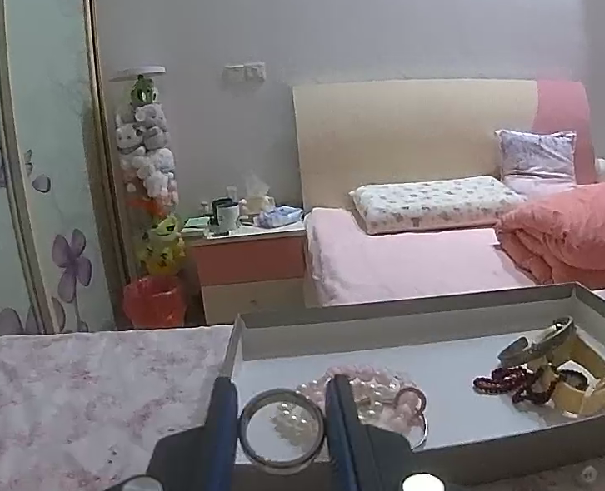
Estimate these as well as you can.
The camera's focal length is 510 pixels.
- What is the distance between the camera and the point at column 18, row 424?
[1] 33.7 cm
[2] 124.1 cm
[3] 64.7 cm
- [1] 33.7 cm
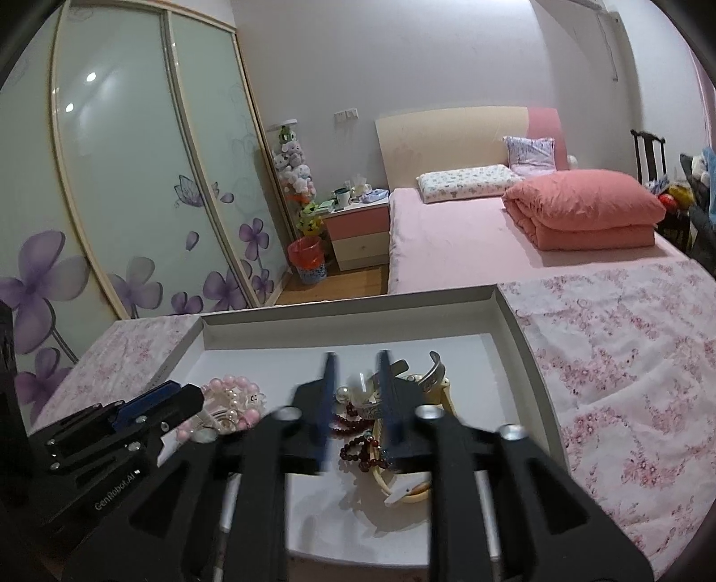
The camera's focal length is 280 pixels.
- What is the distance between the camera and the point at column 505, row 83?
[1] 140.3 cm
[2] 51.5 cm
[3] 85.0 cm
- [1] 140.3 cm
